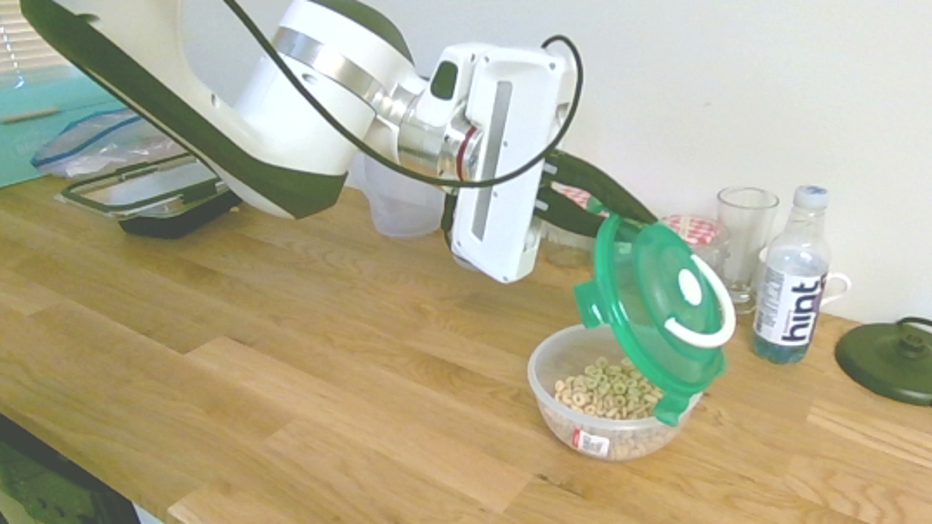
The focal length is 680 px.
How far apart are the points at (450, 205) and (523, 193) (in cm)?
9.3
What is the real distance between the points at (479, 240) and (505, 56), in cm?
16.1
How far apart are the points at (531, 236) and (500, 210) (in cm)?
4.4
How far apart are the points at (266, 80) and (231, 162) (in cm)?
7.9
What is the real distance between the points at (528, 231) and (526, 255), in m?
0.022
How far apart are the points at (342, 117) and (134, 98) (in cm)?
15.5
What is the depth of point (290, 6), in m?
0.517
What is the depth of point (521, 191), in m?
0.564
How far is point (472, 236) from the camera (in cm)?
61.2
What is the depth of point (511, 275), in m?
0.604
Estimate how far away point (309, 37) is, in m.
0.505
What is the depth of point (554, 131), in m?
0.561
